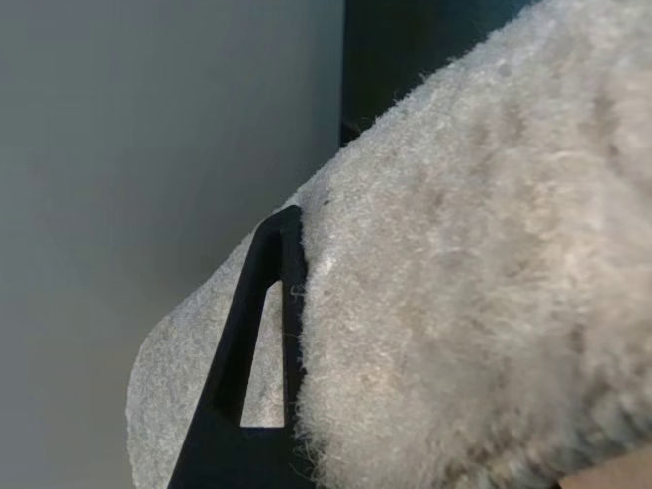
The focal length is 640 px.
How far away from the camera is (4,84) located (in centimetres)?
18.5

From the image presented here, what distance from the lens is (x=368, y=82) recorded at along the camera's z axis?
1.773 ft

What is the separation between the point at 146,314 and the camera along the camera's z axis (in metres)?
0.272

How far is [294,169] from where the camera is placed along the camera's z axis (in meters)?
0.291
